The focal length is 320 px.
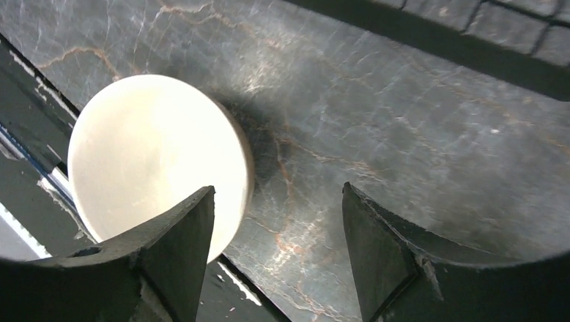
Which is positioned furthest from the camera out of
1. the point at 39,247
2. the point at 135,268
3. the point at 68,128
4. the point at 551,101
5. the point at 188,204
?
the point at 39,247

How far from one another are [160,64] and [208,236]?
158 millimetres

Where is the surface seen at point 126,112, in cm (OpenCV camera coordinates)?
(-9.6, -2.9, 18.9)

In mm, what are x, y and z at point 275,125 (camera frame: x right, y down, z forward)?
(-6, -25, 221)

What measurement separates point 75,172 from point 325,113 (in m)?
0.160

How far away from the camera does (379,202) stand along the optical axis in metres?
0.214

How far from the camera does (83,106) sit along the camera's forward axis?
25.2 cm

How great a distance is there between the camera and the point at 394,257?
0.261 feet

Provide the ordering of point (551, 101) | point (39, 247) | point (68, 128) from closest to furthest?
1. point (551, 101)
2. point (68, 128)
3. point (39, 247)

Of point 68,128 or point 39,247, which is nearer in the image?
point 68,128

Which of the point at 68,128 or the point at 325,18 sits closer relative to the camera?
the point at 325,18

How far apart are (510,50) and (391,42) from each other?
0.068m

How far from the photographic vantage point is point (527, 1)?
0.181 m

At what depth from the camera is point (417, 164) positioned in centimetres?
20.6

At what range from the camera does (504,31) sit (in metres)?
0.185

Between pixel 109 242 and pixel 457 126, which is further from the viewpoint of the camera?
pixel 457 126

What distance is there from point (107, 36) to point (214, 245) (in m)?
0.184

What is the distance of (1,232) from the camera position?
28.4 centimetres

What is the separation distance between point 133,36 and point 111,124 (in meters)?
0.085

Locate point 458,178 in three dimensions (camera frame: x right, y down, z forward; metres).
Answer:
(0.110, 0.011, 0.202)

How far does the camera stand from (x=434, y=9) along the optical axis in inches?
7.53

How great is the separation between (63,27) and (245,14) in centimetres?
15.2

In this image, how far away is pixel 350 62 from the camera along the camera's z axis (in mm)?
206
